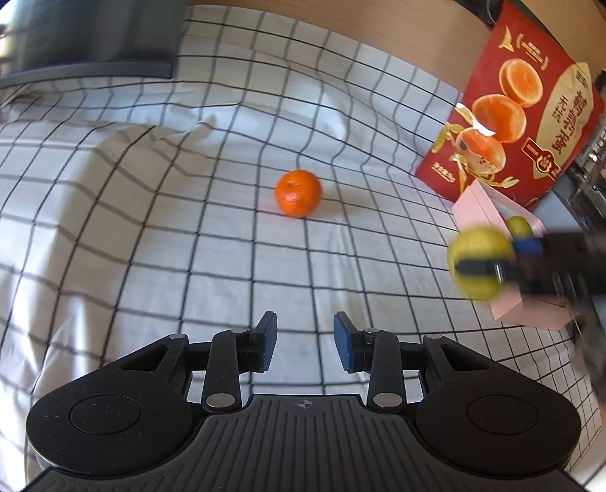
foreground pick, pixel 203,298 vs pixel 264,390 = pixel 264,390
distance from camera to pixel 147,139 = 24.1 cm
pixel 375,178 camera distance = 37.7 cm
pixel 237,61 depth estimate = 28.7 cm
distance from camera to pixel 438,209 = 38.5 cm
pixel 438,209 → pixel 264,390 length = 35.1 cm
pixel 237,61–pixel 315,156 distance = 16.2 cm
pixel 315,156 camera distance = 34.7 cm
